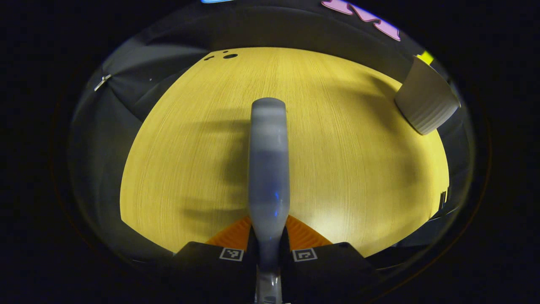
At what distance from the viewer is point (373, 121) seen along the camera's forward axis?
0.687 ft

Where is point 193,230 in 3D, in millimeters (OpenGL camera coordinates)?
(-106, -119, -137)

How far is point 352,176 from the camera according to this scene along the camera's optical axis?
6.64 inches

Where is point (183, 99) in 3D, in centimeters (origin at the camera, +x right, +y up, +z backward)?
(-20.0, 14.7, -24.4)

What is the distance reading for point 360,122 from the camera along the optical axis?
0.207m

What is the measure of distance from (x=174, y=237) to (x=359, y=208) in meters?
0.278

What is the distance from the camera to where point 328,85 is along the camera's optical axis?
0.804ft

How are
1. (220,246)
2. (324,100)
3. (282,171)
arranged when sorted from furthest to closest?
(324,100)
(282,171)
(220,246)

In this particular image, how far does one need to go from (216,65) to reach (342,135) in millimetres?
419

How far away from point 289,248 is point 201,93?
0.336m

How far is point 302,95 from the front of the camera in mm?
230

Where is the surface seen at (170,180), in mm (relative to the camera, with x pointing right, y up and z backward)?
(-154, -47, -166)

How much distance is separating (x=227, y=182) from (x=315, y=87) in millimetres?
265

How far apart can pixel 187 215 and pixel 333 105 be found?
1.053 ft

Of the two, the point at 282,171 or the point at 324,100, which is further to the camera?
the point at 324,100

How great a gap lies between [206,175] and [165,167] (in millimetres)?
86

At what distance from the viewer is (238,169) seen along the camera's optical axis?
0.578 feet

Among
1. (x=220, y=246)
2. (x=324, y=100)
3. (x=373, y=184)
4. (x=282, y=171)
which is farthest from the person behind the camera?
(x=324, y=100)

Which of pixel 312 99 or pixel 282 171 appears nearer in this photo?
pixel 282 171

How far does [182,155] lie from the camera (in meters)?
0.185

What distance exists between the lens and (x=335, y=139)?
19.2cm

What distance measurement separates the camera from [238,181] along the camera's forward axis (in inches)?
6.68
